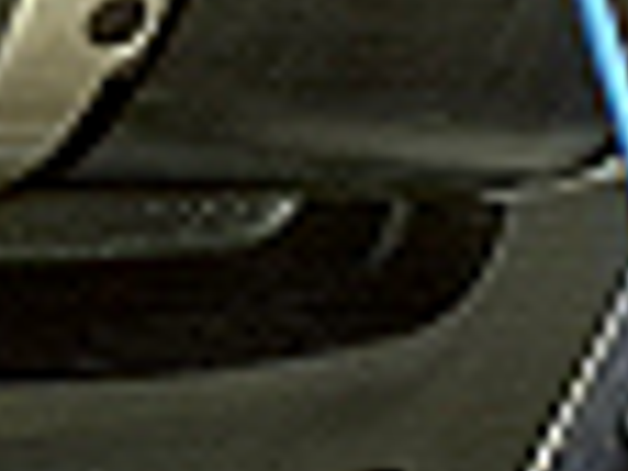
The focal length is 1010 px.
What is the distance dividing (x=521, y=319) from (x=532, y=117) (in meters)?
0.165

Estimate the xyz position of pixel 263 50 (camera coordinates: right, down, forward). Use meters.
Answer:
(-0.007, -0.025, 0.138)

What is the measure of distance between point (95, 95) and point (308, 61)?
31 millimetres

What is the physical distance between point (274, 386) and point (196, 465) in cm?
3.6

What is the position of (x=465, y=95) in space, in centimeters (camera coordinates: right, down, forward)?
(2.4, -2.2, 17.2)

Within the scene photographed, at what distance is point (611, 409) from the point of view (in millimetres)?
1146

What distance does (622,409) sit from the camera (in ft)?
3.824

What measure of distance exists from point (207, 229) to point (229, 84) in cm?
15.4

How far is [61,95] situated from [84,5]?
0.014 m

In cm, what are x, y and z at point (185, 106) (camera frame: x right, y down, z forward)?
(-1.8, -1.8, 14.1)

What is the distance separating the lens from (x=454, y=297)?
11.04 inches

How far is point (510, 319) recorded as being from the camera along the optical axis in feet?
1.113

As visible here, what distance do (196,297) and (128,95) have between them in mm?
134

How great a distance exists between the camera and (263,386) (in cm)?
23.3

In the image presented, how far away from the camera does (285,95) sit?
0.149m

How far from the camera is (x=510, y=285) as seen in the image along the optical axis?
33.5cm

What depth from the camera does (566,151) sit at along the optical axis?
0.680 feet

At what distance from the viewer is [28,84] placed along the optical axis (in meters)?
0.124
